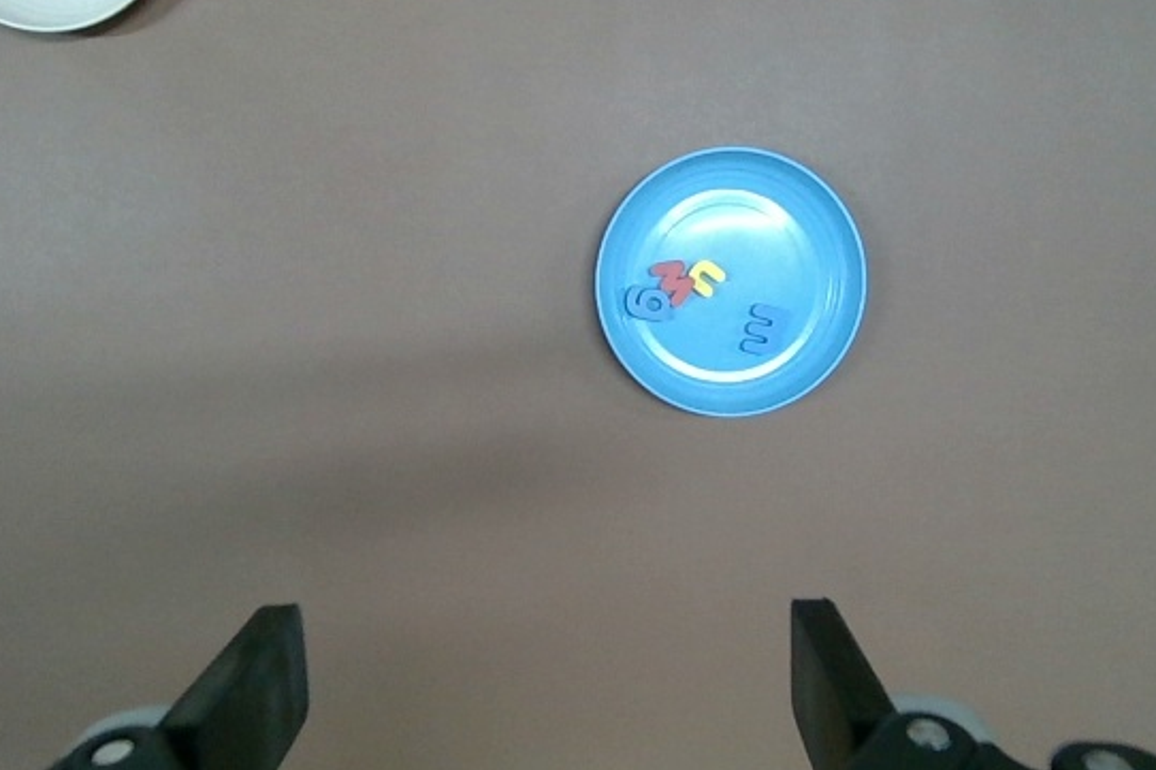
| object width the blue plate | 19.6 cm. |
